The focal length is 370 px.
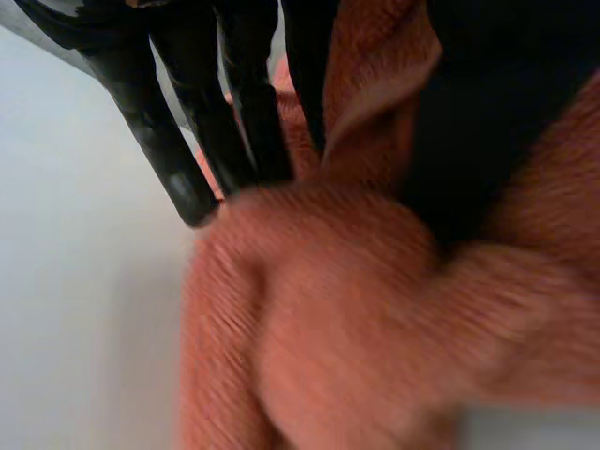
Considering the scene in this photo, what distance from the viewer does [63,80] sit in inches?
15.77

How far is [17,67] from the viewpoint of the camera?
370 millimetres

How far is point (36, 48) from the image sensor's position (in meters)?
0.419
